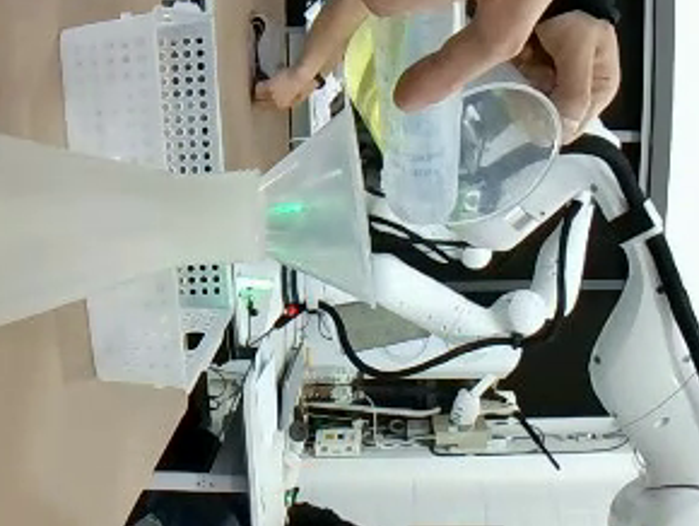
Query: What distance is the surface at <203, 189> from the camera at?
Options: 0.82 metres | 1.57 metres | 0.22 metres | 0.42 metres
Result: 0.42 metres
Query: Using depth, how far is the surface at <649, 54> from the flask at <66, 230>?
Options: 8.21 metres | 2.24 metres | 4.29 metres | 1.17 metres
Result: 4.29 metres
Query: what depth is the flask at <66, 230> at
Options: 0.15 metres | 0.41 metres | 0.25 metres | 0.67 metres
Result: 0.41 metres
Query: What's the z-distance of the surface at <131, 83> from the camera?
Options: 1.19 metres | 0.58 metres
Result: 0.58 metres
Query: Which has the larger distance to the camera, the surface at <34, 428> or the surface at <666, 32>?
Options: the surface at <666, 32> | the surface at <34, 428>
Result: the surface at <666, 32>
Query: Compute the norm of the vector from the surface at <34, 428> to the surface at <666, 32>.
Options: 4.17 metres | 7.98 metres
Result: 4.17 metres
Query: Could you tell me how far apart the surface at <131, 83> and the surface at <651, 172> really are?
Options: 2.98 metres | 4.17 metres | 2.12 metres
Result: 4.17 metres
